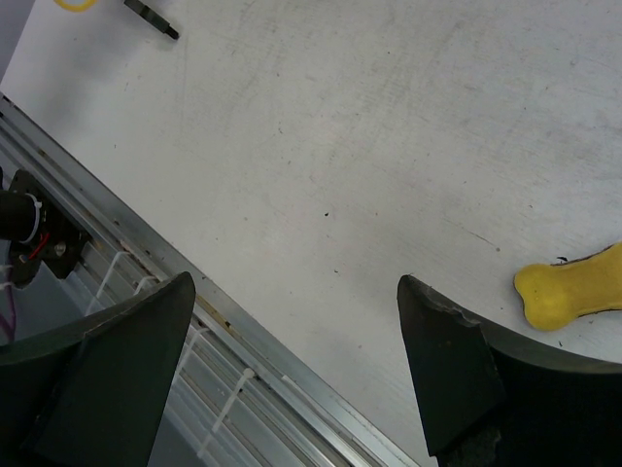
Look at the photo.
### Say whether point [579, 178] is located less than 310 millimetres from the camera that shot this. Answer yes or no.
Yes.

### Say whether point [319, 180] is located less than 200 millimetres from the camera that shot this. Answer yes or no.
No.

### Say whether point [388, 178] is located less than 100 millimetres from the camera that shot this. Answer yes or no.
No.

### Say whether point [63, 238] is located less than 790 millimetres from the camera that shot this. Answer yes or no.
Yes.

